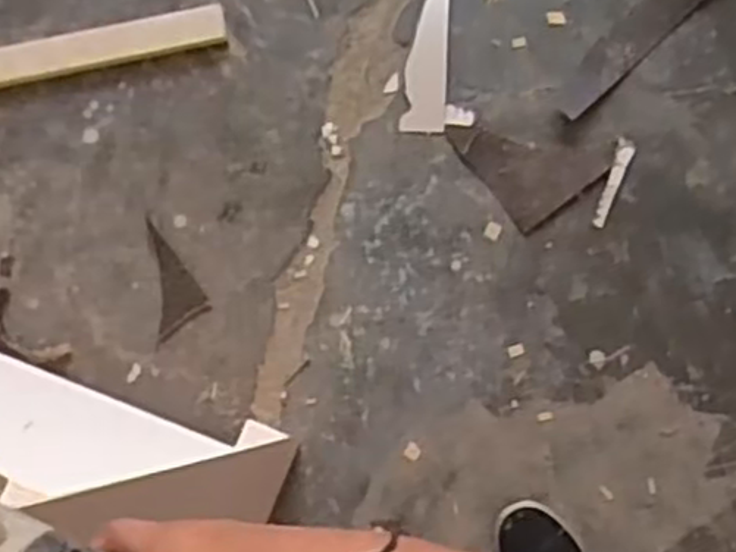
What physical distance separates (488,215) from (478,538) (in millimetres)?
430

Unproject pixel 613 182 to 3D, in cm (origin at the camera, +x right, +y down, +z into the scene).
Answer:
(33.9, -12.9, 129.9)

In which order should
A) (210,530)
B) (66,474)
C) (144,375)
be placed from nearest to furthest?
(210,530), (66,474), (144,375)

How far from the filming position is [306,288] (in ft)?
4.330

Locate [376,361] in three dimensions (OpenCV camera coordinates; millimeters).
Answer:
(13, 115, 1297)

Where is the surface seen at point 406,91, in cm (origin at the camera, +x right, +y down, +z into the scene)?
(5.4, -26.0, 135.1)

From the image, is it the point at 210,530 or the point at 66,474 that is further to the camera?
the point at 66,474

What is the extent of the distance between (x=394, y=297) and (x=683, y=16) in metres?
0.575

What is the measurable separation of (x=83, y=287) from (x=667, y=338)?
2.609 feet

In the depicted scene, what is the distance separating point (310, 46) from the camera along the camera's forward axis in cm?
137.7

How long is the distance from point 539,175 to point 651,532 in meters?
0.495

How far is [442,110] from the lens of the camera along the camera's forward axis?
1340 mm

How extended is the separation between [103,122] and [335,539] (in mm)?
1142

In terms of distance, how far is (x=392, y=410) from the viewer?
128.6 centimetres

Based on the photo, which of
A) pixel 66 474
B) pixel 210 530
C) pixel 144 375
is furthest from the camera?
pixel 144 375

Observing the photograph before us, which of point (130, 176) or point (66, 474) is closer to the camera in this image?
point (66, 474)

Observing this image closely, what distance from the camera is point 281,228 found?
4.406 ft

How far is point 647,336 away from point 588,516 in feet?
0.814

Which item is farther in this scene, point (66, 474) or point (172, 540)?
point (66, 474)

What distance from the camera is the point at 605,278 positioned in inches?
50.35

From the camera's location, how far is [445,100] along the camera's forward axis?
4.403 feet

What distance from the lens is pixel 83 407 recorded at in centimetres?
121.1

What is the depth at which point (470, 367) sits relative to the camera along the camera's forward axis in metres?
1.283
